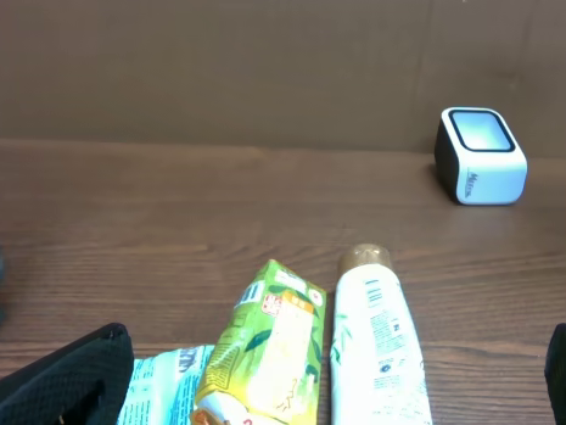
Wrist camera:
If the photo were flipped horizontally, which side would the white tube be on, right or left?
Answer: left
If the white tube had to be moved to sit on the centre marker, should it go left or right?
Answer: left
